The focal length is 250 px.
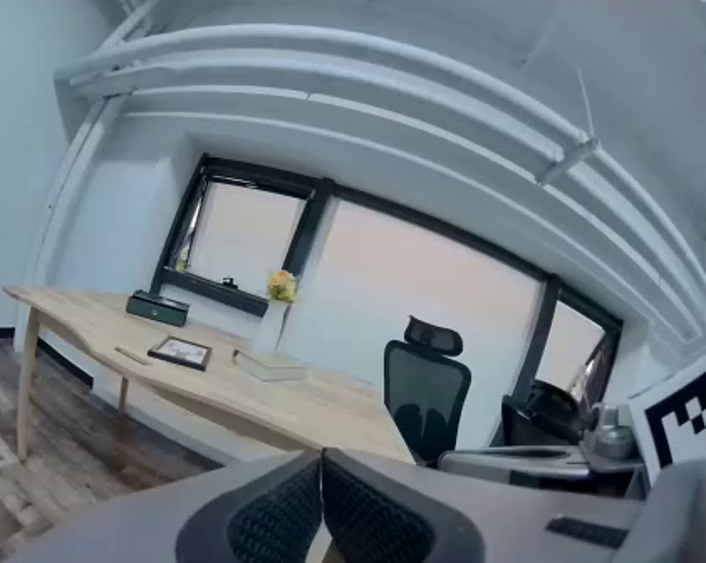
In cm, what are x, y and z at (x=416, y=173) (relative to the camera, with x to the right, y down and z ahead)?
(34.7, -59.0, 135.9)

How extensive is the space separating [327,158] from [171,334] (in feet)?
3.862

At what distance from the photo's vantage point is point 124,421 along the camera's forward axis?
36.98 inches

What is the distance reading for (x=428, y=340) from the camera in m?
1.258

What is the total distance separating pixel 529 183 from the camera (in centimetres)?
124.1

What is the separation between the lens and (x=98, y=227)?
1177 millimetres

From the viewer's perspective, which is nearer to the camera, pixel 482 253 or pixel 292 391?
pixel 292 391

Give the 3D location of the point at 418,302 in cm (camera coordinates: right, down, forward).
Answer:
(41.4, 12.5, 158.8)

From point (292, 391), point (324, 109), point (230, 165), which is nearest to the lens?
point (292, 391)

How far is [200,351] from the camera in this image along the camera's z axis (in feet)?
2.103

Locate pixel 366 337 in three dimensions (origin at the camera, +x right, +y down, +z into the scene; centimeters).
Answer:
(8.6, 34.2, 152.7)

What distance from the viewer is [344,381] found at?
3.213 feet

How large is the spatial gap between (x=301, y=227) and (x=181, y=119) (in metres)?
1.068

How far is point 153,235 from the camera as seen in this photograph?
1302 millimetres

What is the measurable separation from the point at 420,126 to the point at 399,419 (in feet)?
4.590

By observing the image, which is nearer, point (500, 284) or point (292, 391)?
point (292, 391)

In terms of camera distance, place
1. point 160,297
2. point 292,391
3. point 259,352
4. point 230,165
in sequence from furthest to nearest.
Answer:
point 230,165, point 160,297, point 259,352, point 292,391

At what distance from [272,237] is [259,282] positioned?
12.51 inches

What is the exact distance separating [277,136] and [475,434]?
7.403ft

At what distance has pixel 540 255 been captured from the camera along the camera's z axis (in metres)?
1.494

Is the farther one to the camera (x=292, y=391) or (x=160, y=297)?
(x=160, y=297)

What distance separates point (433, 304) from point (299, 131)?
4.237 feet

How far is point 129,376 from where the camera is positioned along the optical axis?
37.6cm
